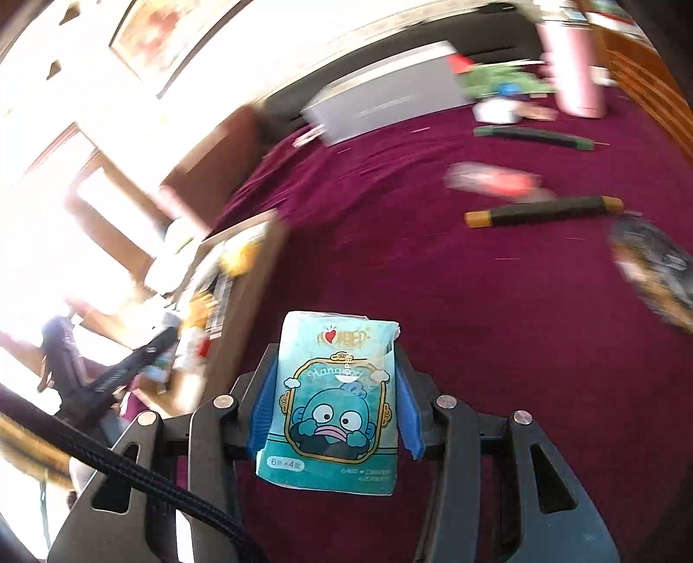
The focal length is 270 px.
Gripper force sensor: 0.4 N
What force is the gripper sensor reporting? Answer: The gripper force sensor reports 0.4 N.
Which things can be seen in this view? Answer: Teal pack, gripper, grey box, black-and-gold stick, pink bottle, open tray of items, dark red cloth
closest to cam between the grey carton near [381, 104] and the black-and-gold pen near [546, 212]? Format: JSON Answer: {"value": "black-and-gold pen"}
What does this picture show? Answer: A gripper holds a small teal pack above a table with a dark red cloth, with a grey box, a pink bottle and other items around it.
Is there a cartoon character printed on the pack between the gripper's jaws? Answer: Yes, the pack has a cartoon character on it.
